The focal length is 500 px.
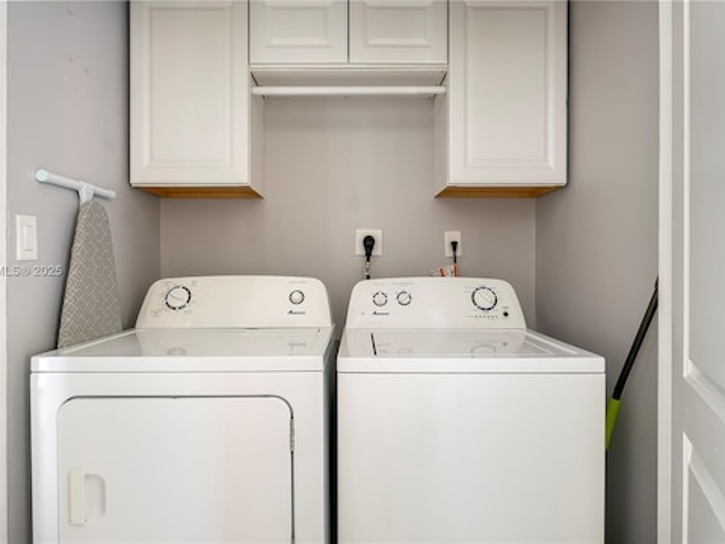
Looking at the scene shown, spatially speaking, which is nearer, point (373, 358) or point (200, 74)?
point (373, 358)

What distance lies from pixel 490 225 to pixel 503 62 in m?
0.68

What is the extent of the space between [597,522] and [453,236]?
1.23 meters

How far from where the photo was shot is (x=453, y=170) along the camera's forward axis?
5.90 ft

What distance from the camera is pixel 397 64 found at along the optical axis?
1.77 metres

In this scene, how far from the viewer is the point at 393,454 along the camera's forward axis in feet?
3.83

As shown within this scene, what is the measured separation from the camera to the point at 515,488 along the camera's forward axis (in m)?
1.17

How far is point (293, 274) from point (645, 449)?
1411 mm

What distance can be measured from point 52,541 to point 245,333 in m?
0.72

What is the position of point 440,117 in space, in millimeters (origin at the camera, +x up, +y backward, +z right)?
(605, -1962, 303)

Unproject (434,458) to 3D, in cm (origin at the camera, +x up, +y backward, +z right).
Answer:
(-43, -117, 17)

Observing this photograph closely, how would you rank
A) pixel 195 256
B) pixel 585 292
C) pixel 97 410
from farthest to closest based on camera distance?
pixel 195 256 > pixel 585 292 > pixel 97 410

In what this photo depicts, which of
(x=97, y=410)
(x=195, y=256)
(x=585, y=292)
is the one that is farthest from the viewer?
(x=195, y=256)

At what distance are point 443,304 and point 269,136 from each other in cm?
103

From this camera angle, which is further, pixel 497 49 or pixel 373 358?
pixel 497 49

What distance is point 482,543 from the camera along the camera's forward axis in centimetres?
118

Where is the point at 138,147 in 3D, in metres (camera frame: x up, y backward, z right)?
(0.44, -1.75, -0.79)

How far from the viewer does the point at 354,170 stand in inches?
84.8

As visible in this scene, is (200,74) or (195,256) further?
(195,256)

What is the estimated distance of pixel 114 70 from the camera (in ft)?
5.43

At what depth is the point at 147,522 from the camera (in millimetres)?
1141

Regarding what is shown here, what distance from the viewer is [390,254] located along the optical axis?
2169 millimetres

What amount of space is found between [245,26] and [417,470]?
154cm
